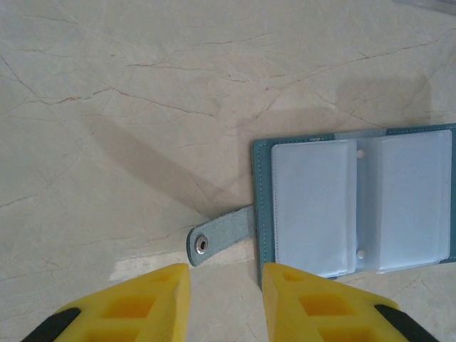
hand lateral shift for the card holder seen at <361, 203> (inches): right by 3.7
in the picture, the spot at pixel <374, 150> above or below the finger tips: above
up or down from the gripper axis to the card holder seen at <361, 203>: down
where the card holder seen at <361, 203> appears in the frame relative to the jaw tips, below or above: above
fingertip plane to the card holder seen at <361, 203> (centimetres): 9.3
